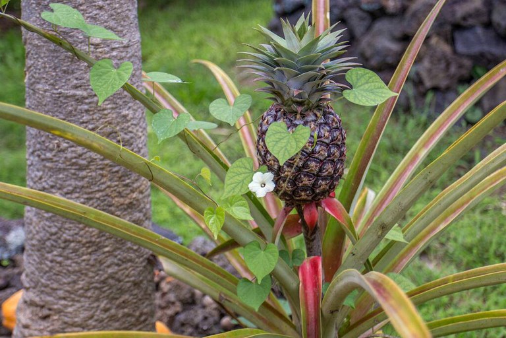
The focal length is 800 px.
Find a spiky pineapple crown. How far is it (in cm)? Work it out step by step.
Position in the image: (300, 65)
Opposite edges: (240, 66), (354, 65)
Span in the image = √((354 - 240)² + (66 - 65)²) = 114 px
Actual span ≈ 14.7 cm
Distance = focal length · actual span / span in the image = 800 · 14.7 / 114 = 103.2 cm
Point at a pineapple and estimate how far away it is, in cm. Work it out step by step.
Position in the image: (302, 106)
Opposite edges: (301, 16), (309, 202)
Span in the image = √((309 - 301)² + (202 - 16)²) = 186 px
Actual span ≈ 24.2 cm
Distance = focal length · actual span / span in the image = 800 · 24.2 / 186 = 104.1 cm
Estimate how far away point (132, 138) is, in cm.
133.1
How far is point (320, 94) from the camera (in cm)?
104.7
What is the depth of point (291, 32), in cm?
104.3
